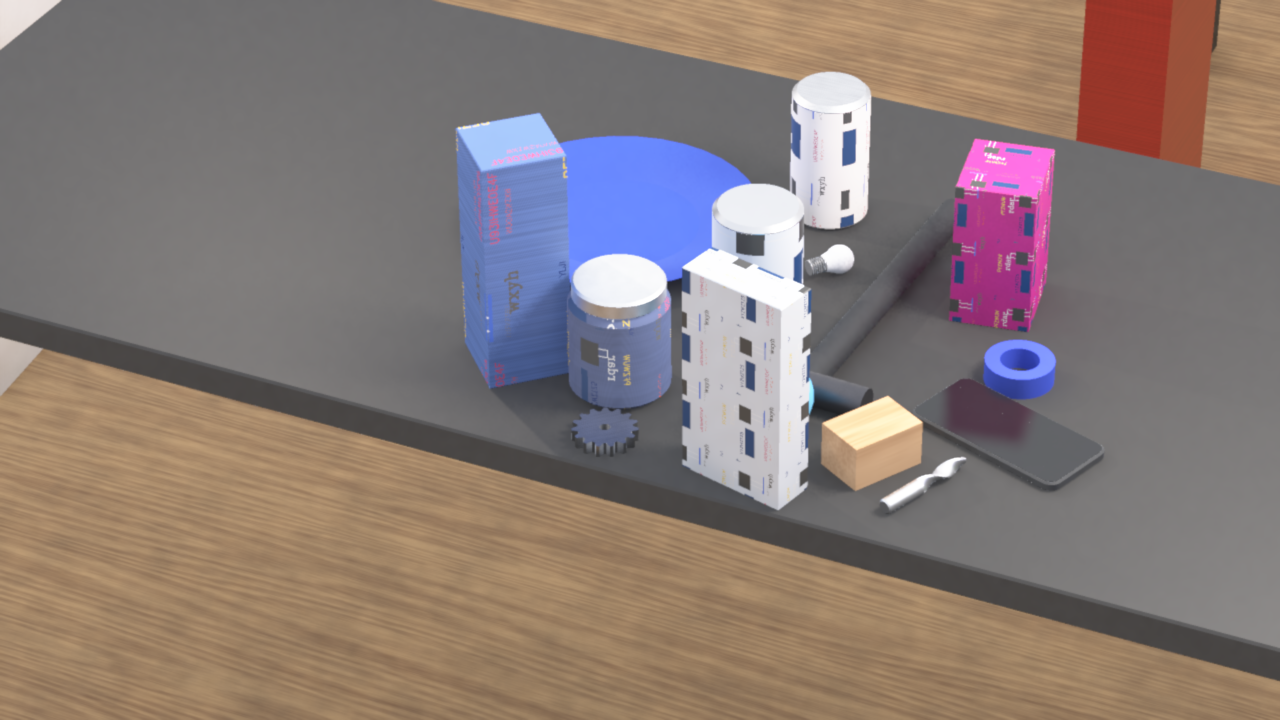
For this image, determine the depth of the surface at (944, 90).
4.57 m
If I'm looking through this camera, how far away is the surface at (779, 72)?
4.62 m
What's farther from the viewpoint: the surface at (1244, 17) or the block at (871, 443)?
The surface at (1244, 17)
The box at (745, 377) is how far from the camera?
2.65 m
Say the depth of the gear at (605, 432).
2.76 m
depth from camera for the surface at (713, 167)
3.08 m
How far off is the surface at (200, 421) from whoever took this picture?
3.98 m
What's the distance to the surface at (866, 75) from the camera position?
4.61 m
